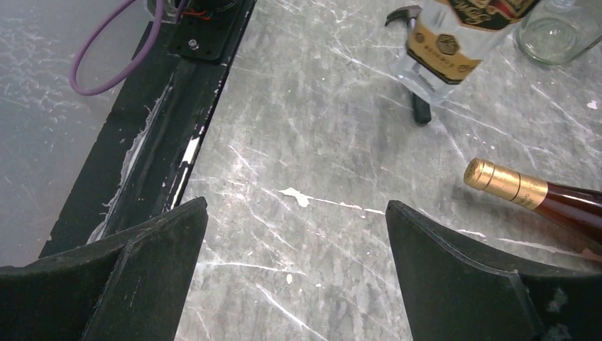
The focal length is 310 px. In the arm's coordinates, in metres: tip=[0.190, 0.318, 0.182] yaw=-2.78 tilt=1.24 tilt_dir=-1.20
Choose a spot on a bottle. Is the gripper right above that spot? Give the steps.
Bottle: at (463, 26)
Where the gripper would land: (305, 248)
Offset right in the image ≈ 0.121 m
Offset up in the image ≈ 0.144 m
Image right, in the arm's axes = (cos(yaw), sin(yaw)) = (cos(-2.78), sin(-2.78)) = (-0.935, -0.354)
Image up, in the arm's axes = (-sin(yaw), cos(yaw)) = (0.354, -0.935)
Move = offset right × image right + offset up × image up = 0.121 × (-0.935, -0.354) + 0.144 × (0.354, -0.935) = (-0.062, -0.177) m
New position = tip + move = (0.190, 0.318) + (-0.062, -0.177) = (0.128, 0.141) m
Distance to move = √((-0.062)² + (-0.177)²) = 0.188 m
Lined up (within 0.02 m)? 0.188 ≥ 0.02, so no
